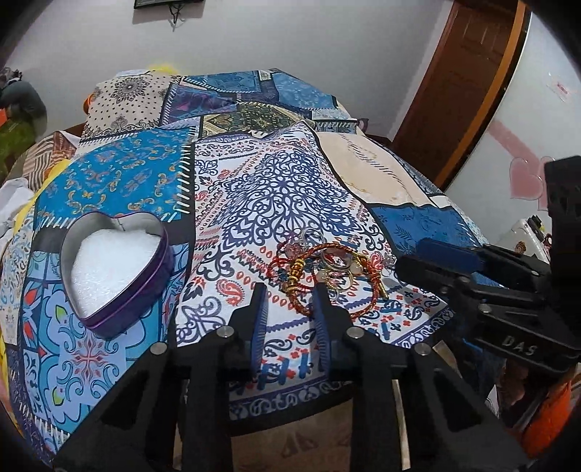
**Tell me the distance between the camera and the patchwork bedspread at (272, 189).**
17.8 centimetres.

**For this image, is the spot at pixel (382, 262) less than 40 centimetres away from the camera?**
Yes.

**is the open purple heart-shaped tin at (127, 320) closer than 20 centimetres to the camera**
Yes.

